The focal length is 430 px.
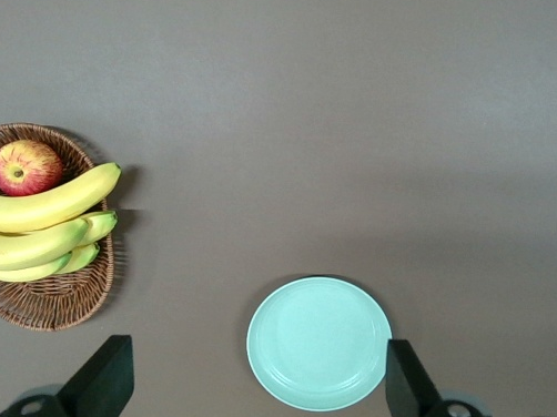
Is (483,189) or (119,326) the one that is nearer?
(483,189)

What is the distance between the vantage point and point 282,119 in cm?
56.1

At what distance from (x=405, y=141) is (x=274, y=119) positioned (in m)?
0.174

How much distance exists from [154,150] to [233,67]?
0.152 metres

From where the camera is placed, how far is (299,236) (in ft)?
1.932

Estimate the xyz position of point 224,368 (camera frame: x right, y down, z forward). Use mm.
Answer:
(-78, 234, 631)

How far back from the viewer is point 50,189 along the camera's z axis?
537 mm

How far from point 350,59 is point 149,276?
1.316ft

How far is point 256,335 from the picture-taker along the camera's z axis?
0.603 m

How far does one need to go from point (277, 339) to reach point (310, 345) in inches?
1.82

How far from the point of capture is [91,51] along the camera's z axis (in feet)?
1.818

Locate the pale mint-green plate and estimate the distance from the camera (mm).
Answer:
(317, 343), 611 mm

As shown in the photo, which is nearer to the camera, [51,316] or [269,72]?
[269,72]

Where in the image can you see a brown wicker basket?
(40, 306)

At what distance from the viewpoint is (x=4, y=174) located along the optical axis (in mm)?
515

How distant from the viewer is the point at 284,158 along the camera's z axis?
57.0cm

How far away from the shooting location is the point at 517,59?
21.00 inches

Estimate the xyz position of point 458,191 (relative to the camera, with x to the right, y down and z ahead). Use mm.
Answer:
(241, -23, 568)

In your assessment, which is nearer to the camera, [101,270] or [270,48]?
[270,48]
